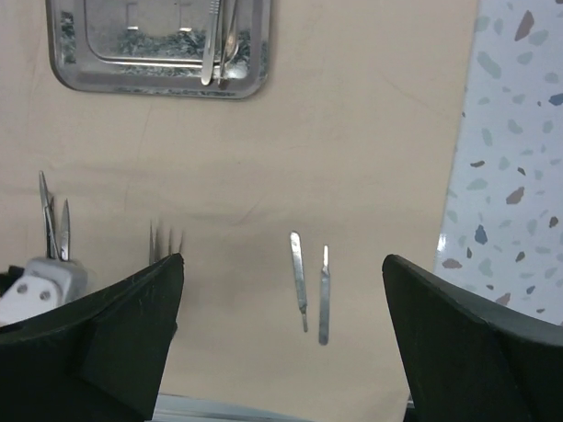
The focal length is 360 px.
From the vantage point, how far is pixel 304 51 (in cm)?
37.6

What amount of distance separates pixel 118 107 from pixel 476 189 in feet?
1.328

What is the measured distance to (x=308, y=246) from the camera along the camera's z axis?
413 millimetres

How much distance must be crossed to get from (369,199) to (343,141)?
7.0 cm

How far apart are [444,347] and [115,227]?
0.427 meters

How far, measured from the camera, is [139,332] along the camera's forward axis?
0.104 metres

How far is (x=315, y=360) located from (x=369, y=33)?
37.3cm

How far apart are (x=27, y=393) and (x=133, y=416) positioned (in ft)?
0.157

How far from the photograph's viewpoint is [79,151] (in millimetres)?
429

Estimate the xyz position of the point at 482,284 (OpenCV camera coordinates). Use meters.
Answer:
(0.225, 0.082, 0.397)

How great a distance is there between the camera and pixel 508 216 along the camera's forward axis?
38.1 centimetres

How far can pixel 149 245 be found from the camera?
0.439 metres

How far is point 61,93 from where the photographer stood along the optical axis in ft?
1.373

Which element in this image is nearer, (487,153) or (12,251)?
(487,153)

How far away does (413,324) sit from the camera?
112 millimetres

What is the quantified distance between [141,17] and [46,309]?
1.029 feet

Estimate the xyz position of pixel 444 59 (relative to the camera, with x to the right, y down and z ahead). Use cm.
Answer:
(16.3, -15.1, 36.0)

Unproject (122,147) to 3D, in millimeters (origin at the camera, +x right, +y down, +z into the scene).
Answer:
(-184, -73, 421)

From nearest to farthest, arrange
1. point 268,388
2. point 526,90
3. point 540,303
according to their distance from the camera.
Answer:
point 526,90 → point 540,303 → point 268,388

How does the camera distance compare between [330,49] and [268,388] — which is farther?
[268,388]

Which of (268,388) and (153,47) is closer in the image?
(153,47)

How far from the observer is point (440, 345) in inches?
3.66

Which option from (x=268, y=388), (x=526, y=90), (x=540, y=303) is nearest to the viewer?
(x=526, y=90)
